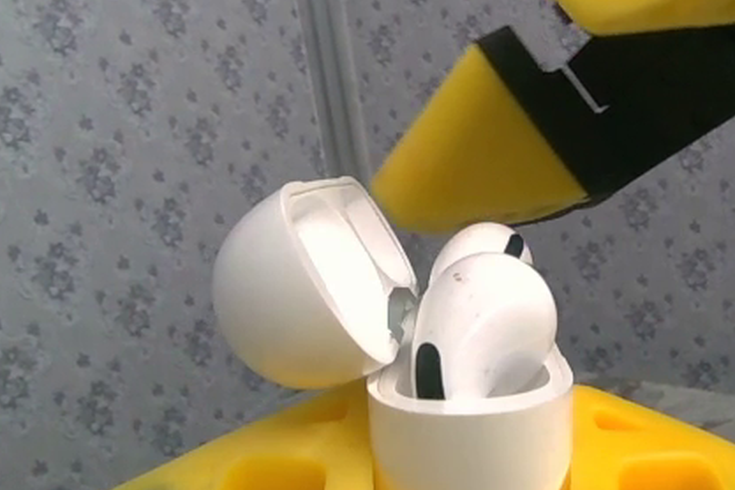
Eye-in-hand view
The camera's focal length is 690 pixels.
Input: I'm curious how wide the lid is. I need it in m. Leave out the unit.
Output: 0.025
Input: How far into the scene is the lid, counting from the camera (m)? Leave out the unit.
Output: 0.078
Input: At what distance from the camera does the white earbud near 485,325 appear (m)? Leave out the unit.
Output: 0.075
